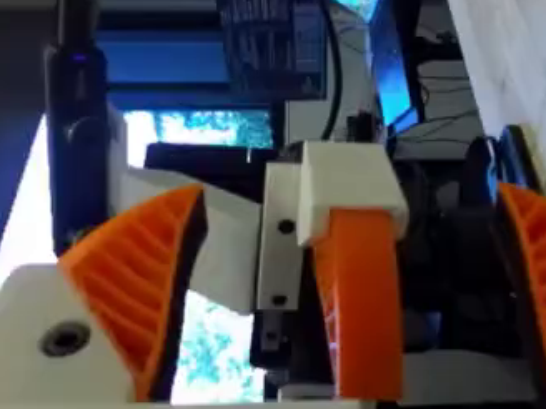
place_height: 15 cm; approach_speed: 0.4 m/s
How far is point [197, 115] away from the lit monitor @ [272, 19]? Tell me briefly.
Estimated: 1.68 meters.
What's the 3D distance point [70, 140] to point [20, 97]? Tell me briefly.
approx 3.39 meters
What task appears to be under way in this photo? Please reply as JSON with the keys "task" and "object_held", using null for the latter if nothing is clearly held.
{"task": "unclear; no manipulation is evident", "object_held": null}
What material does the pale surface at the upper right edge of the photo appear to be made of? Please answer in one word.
Wood
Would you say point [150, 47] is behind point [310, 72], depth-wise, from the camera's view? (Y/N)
Y
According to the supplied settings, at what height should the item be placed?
At 15 cm
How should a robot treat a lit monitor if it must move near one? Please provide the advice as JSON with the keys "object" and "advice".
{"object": "lit monitor", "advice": "Move slowly, avoid pressing on the screen, and keep clear of any cables."}
